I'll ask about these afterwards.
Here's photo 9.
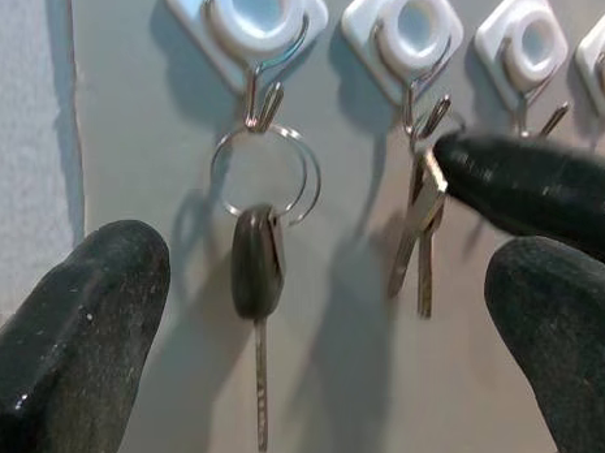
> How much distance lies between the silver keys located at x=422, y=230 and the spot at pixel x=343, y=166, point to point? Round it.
4 cm
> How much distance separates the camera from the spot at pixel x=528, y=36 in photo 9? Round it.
21 cm
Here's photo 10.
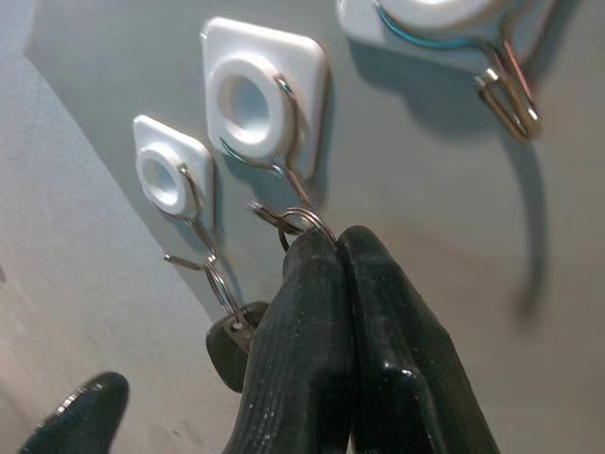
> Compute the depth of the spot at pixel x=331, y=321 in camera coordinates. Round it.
6 cm
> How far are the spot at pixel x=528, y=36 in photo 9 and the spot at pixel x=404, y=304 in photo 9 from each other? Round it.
12 cm
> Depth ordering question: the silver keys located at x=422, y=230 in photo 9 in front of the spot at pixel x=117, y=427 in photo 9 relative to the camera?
no
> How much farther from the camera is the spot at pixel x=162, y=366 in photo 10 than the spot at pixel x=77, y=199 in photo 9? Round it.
16 cm
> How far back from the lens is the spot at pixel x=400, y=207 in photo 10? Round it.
10 cm
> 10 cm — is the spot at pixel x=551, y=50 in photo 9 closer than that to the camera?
no
